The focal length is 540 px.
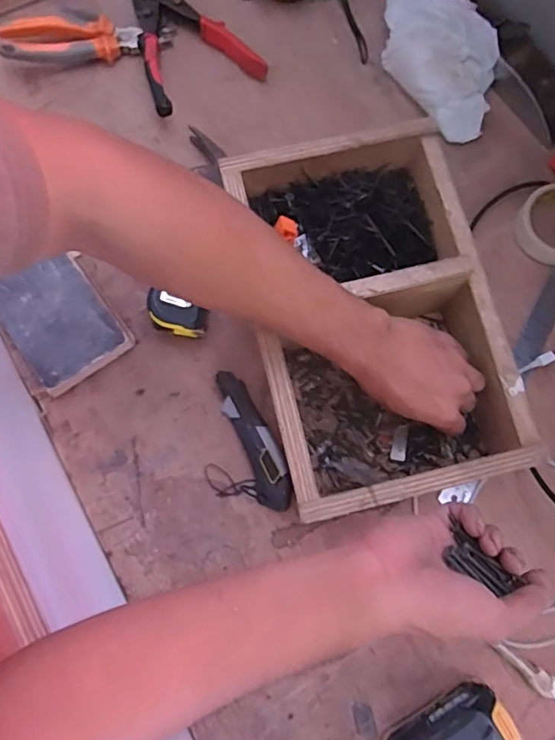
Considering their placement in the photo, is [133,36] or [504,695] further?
[133,36]

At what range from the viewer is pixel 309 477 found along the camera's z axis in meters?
0.442

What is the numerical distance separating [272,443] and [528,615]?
0.282m

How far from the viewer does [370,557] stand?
1.029ft

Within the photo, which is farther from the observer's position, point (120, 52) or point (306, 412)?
point (120, 52)

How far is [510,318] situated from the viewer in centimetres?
58.8

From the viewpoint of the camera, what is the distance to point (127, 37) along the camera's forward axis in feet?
2.155

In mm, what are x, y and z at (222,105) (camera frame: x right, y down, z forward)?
(-67, -320, 658)

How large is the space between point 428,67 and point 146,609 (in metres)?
0.624

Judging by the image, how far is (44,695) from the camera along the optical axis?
0.948 feet

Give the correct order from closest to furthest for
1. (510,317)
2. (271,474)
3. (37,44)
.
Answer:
(271,474) < (510,317) < (37,44)

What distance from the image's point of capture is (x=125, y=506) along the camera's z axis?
0.550 meters

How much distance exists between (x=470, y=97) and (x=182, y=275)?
471 millimetres

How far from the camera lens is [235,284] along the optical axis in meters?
0.353

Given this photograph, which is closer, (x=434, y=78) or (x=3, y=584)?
(x=3, y=584)

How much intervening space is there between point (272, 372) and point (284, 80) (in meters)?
0.418

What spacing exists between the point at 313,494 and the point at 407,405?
0.348 feet

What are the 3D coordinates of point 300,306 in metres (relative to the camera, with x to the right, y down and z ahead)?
(0.016, -0.045, 0.378)

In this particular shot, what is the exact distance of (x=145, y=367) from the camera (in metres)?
0.583

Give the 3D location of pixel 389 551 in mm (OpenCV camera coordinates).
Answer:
(67, 108, 316)

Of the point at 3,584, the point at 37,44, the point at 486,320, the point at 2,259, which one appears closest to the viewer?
the point at 2,259

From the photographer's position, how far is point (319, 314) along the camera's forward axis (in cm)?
38.6

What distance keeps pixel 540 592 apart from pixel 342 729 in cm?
27.5
